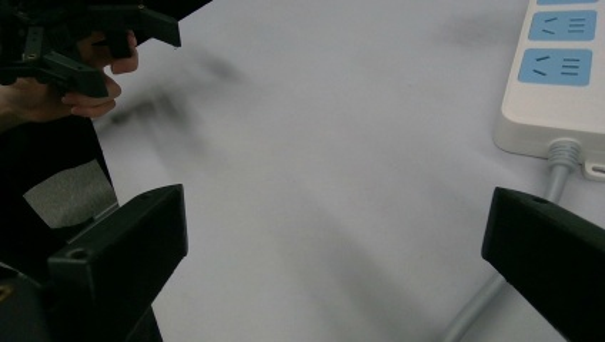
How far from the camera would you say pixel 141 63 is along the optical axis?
1.456ft

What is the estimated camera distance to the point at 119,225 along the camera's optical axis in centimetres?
6.8

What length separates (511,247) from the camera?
3.28 inches

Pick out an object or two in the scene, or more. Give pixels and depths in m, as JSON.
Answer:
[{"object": "power strip", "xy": [557, 79], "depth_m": 0.181}]

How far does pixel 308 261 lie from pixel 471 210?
4.00 inches

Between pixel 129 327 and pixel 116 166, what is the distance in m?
0.30

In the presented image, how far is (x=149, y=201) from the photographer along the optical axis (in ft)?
0.26

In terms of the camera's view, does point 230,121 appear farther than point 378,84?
Yes

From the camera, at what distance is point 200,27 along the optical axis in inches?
17.85

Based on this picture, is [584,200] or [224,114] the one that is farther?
[224,114]

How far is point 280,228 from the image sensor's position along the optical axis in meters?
0.21

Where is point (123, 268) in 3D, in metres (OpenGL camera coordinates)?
(-0.037, -0.020, -0.064)

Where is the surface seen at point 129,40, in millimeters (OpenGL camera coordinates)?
(-169, 127, -300)

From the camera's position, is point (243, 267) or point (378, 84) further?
point (378, 84)

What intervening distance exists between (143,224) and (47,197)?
176.3 centimetres

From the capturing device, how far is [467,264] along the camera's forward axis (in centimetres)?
16.4

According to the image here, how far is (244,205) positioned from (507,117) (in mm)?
181

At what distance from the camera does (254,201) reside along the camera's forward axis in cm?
23.6
